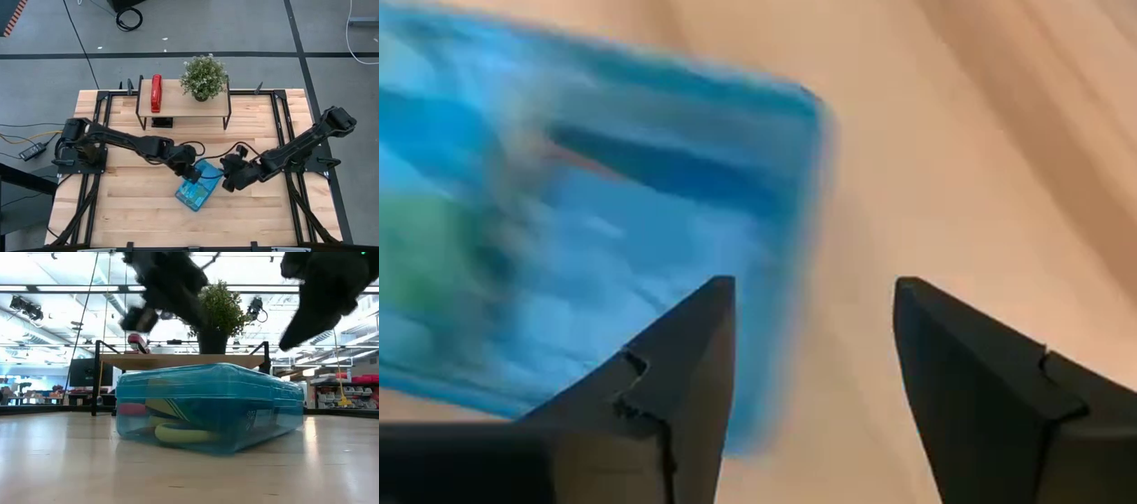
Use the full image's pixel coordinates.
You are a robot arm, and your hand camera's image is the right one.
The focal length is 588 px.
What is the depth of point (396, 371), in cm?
17.3
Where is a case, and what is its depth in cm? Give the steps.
Location: (502, 196)
Edge pixels: (451, 404), (531, 27)
Apparent span = √((531 − 451)² + (404 − 27)²) = 385 px
Physical span ≈ 13.0 cm
Distance from the camera = focal length × physical span / apparent span = 588 × 13.0 / 385 = 19.9 cm
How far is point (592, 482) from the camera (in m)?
0.039
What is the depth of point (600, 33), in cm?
27.7
